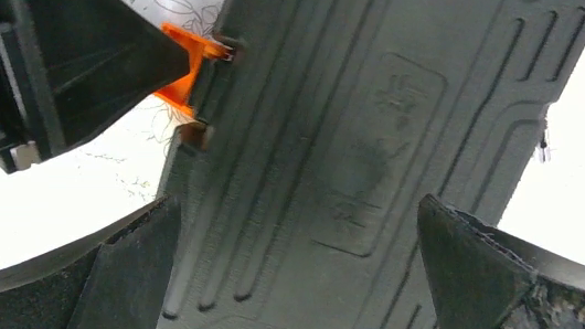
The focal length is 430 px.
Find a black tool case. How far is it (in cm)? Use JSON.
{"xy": [410, 22], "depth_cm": 15.6}
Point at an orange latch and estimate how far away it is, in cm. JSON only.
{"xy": [193, 48], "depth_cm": 19.8}
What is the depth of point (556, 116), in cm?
25.5
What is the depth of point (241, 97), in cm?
15.3
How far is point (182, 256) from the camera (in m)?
0.160
